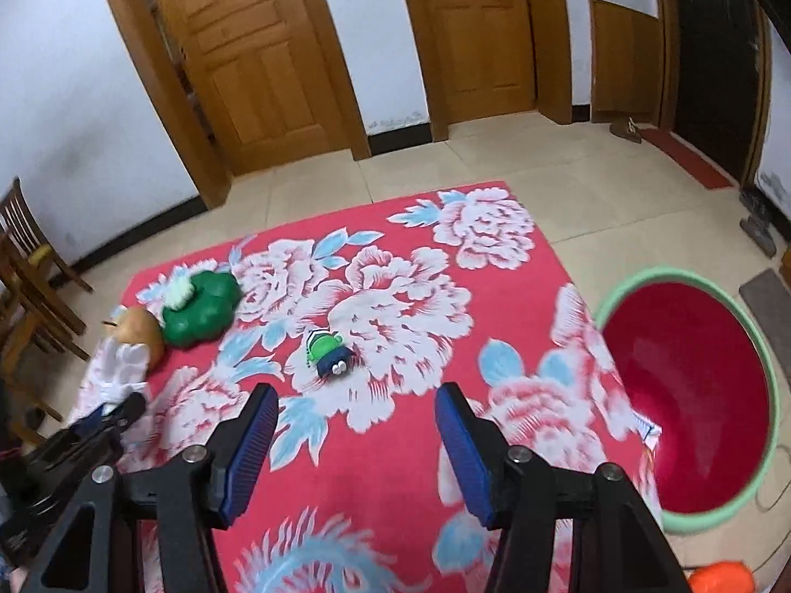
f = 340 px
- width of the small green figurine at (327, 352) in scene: 3 centimetres
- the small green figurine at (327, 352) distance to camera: 24 centimetres
